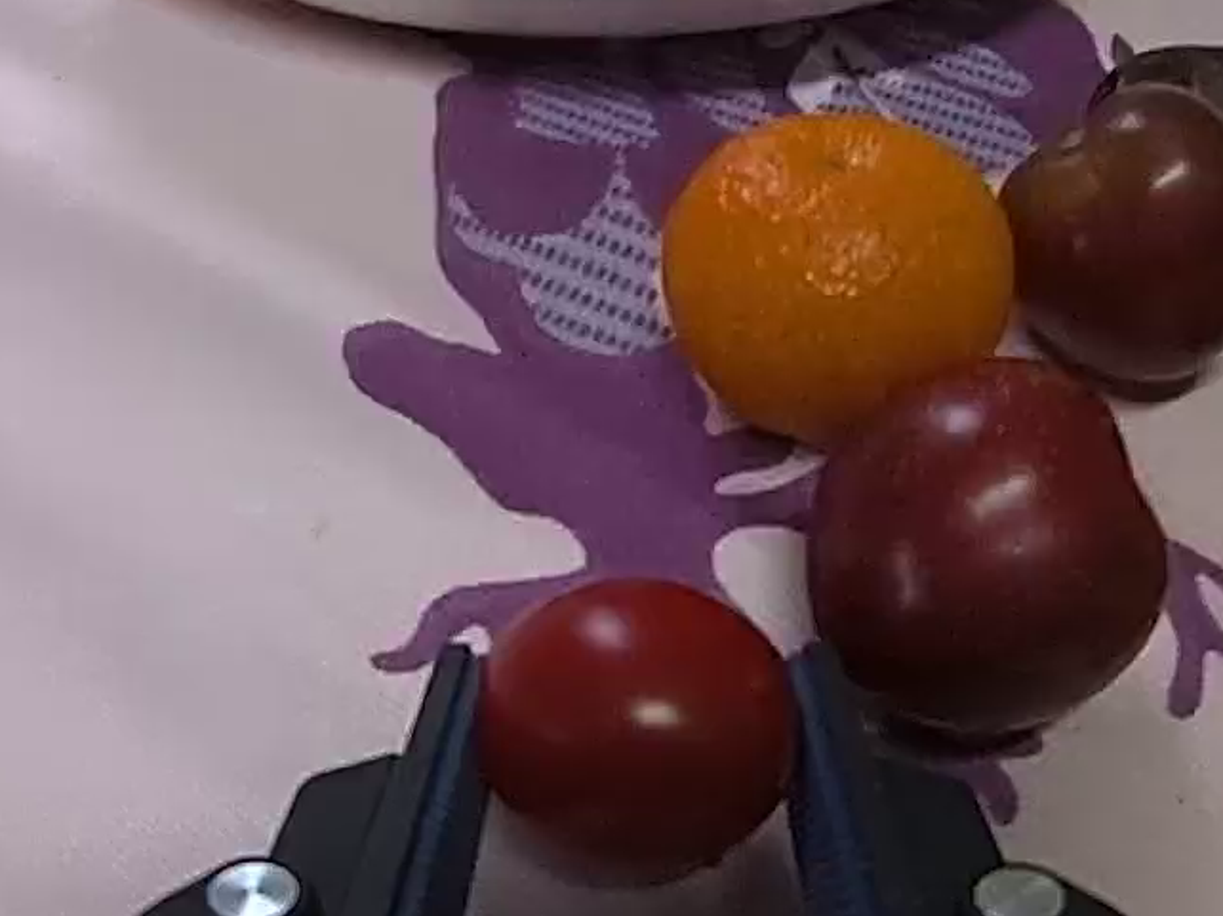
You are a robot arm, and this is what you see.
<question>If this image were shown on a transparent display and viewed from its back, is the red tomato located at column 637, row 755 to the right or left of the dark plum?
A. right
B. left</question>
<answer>A.</answer>
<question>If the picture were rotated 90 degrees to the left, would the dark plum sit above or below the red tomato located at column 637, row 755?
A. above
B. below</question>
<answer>A.</answer>
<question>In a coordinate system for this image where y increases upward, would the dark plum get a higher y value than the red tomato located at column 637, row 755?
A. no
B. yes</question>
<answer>B.</answer>
